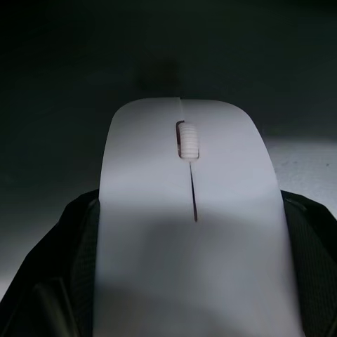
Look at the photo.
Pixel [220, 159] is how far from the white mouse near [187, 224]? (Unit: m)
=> 0.025
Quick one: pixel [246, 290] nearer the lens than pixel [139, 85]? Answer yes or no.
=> yes
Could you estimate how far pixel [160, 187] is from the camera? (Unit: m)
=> 0.082
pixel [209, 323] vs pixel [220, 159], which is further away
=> pixel [220, 159]
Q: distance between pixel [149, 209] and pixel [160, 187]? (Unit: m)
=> 0.007
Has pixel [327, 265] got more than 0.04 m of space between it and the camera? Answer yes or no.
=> yes
